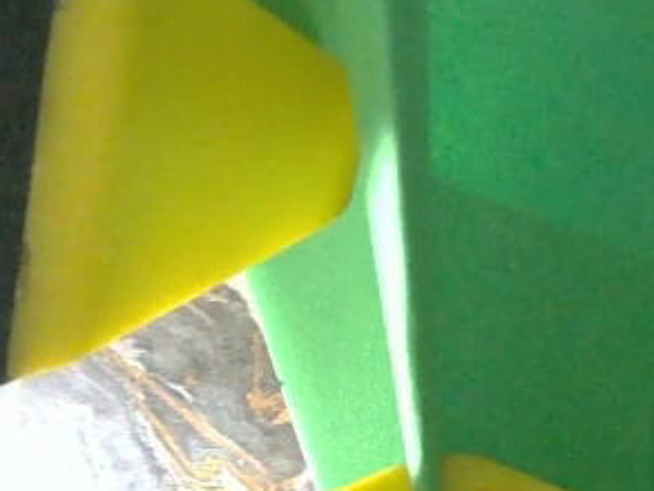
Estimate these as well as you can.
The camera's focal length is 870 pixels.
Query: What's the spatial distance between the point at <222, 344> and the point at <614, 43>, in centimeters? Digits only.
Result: 7.7
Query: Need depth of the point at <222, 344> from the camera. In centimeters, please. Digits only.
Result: 14.0
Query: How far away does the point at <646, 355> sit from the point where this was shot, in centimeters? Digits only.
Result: 9.5
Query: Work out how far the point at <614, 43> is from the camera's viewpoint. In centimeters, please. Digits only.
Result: 9.2
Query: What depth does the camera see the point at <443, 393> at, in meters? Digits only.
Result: 0.107
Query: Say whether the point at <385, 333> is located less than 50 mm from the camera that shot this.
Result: No.
